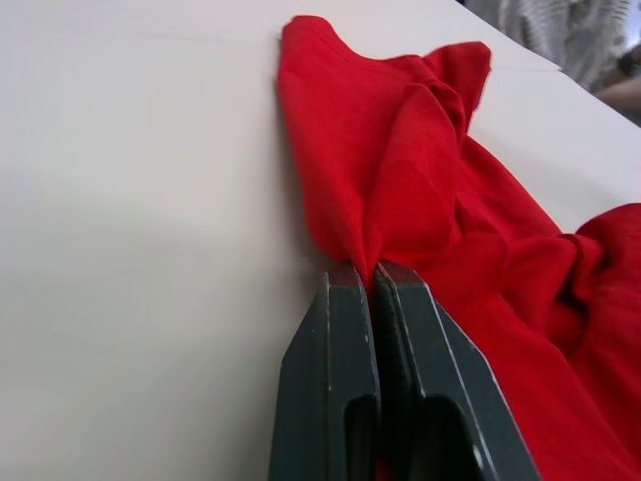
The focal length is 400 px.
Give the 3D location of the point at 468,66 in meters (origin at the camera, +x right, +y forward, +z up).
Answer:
(0.079, 0.209, 0.093)

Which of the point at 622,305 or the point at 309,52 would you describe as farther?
the point at 309,52

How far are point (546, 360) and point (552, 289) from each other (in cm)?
3.0

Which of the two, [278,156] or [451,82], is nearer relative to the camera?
[278,156]

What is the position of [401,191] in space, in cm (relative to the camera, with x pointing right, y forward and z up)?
(2.2, 11.0, 1.3)

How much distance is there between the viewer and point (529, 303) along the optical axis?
0.12 meters

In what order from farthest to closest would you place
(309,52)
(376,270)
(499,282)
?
(309,52) → (499,282) → (376,270)

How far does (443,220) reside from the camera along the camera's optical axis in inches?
4.43

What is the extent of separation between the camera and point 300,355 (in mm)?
64

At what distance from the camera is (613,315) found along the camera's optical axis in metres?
0.12

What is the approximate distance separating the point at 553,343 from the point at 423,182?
0.06 meters

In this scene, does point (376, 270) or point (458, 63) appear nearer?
point (376, 270)

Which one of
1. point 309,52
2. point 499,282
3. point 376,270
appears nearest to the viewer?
point 376,270

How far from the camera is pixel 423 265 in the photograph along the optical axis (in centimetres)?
11.1

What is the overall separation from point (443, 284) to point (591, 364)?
0.164 ft

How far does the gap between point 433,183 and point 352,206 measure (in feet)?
0.10

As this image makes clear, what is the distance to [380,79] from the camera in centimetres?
19.8

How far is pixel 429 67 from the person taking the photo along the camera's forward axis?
212 mm

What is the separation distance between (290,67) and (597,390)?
175mm

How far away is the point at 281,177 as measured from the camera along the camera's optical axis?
5.49 inches

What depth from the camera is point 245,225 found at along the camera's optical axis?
0.385 ft

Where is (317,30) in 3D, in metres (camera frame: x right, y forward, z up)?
(-0.002, 0.219, 0.117)

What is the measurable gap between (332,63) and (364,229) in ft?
0.44
